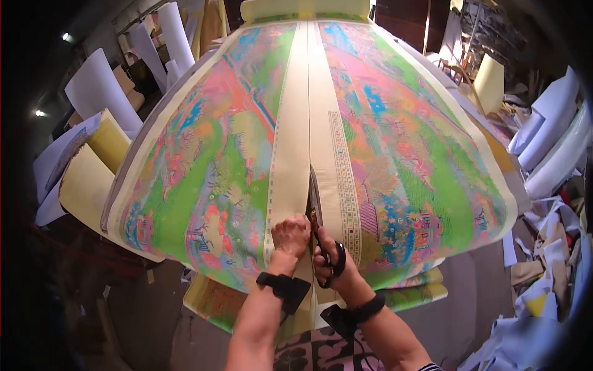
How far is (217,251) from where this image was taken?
37.0cm

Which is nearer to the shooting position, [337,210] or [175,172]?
[337,210]

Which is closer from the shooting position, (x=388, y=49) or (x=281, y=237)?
(x=281, y=237)

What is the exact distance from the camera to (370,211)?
15.31 inches

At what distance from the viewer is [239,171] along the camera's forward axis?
0.479 m

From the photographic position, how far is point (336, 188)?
1.372 ft

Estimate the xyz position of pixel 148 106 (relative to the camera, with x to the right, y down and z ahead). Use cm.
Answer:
(-226.2, -116.2, 172.7)

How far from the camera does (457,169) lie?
1.531 feet

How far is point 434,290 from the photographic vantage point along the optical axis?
2.572 ft

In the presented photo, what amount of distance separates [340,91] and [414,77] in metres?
0.514

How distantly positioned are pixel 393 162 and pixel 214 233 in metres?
0.477

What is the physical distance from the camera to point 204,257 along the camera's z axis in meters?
0.370

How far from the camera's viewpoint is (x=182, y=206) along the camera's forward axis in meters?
0.424

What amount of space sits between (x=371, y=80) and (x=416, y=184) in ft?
1.859

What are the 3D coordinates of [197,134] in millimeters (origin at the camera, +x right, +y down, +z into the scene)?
(-404, -196, 574)

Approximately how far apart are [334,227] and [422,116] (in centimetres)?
57.3

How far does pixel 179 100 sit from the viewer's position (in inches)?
28.35

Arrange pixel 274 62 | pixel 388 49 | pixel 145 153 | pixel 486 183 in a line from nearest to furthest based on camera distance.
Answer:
pixel 486 183
pixel 145 153
pixel 274 62
pixel 388 49

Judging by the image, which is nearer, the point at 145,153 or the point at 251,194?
the point at 251,194

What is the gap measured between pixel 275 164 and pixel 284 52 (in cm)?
82.7

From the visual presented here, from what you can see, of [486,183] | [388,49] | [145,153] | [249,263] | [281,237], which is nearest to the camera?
[281,237]

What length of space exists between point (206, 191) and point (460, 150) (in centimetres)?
82.4

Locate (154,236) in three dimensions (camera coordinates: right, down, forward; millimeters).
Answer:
(-426, 127, 380)
